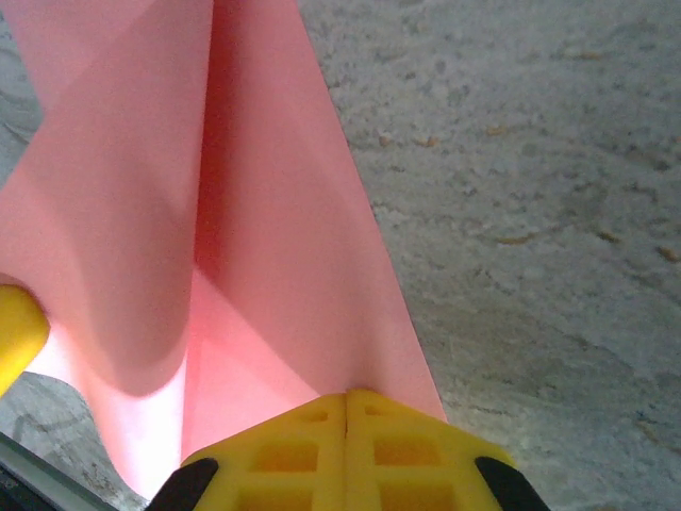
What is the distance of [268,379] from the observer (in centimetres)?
10.5

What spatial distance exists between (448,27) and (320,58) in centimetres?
2.4

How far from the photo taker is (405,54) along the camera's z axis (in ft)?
0.21

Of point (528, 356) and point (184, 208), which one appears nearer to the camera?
point (528, 356)

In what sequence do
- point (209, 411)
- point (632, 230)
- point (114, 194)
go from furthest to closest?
1. point (209, 411)
2. point (114, 194)
3. point (632, 230)

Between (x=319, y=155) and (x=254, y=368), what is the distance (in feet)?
0.19

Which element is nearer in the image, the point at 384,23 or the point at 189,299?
the point at 384,23

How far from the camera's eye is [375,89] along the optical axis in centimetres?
7.0

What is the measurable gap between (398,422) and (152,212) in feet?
0.24

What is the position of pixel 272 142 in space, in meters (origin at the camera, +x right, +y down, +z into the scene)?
(-0.014, -0.023, 0.082)

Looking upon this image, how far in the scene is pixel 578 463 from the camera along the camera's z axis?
0.07 m

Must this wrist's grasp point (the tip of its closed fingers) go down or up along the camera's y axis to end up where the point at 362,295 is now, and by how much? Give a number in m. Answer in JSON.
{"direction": "up", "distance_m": 0.028}

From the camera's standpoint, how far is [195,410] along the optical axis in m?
0.13

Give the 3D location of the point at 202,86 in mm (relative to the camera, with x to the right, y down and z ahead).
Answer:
(-29, -35, 86)

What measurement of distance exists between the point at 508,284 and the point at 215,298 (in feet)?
0.23

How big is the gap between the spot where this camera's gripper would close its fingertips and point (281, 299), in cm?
2.9

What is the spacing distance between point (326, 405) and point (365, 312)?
0.067 ft

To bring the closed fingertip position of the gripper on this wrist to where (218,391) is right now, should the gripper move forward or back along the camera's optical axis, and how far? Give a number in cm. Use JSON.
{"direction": "forward", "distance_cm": 2.4}

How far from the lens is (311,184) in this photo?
81 mm

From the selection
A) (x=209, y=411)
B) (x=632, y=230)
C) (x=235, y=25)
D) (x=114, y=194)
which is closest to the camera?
(x=632, y=230)

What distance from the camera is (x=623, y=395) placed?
6.2 centimetres

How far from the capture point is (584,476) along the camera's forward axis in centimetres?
6.9

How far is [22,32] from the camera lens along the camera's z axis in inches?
4.96

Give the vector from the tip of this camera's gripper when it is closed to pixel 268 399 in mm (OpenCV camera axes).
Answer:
(-20, 2, 14)

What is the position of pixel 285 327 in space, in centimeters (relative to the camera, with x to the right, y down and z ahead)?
(-1.3, 1.6, 9.6)

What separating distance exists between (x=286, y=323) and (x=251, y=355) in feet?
0.06

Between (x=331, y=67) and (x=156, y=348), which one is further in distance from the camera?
(x=156, y=348)
